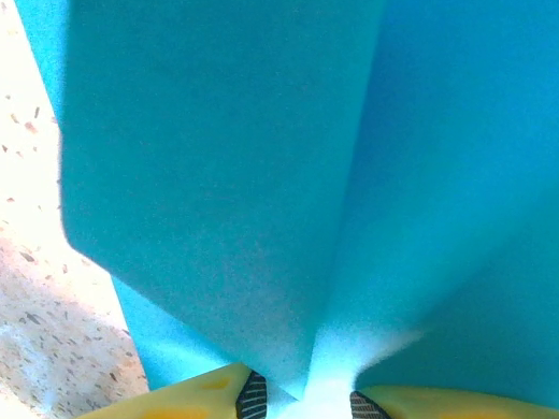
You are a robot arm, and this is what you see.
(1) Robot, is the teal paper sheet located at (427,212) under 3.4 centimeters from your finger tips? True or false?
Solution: false
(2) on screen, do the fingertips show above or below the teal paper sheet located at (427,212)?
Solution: below
